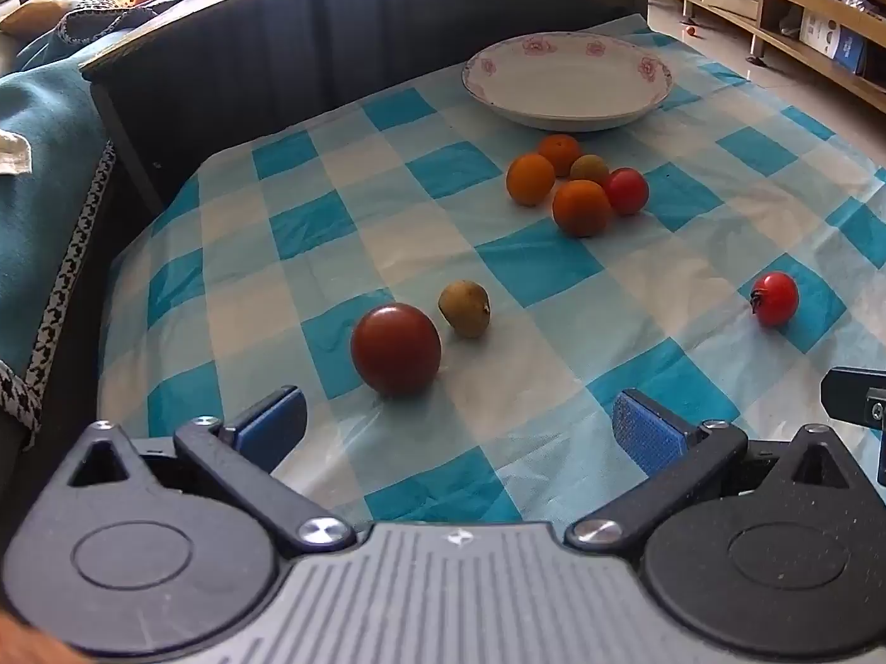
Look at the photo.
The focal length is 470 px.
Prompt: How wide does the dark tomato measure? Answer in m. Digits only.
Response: 0.041

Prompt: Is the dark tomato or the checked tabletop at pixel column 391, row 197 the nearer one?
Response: dark tomato

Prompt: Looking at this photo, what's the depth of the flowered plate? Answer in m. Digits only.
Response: 0.364

